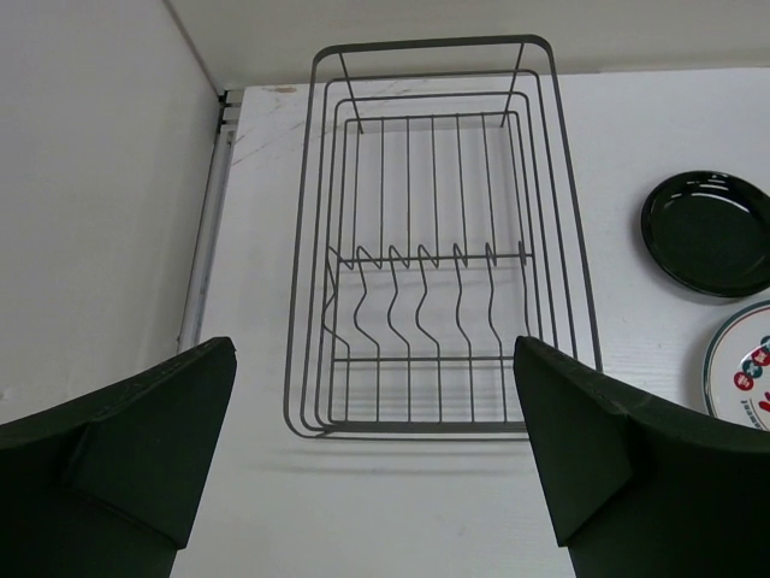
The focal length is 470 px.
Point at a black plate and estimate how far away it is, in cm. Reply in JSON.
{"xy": [704, 219], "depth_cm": 51.0}
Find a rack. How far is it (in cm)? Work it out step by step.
Position in the image: (439, 246)
Edges: (296, 238), (582, 238)
Size in the image = 582 - 296 = 286 px
Actual size ≈ 32.3 cm
Depth = focal length × actual size / size in the image = 470 × 32.3 / 286 = 53.1 cm
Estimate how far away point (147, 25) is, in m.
0.485
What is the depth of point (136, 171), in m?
0.473
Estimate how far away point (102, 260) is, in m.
0.426
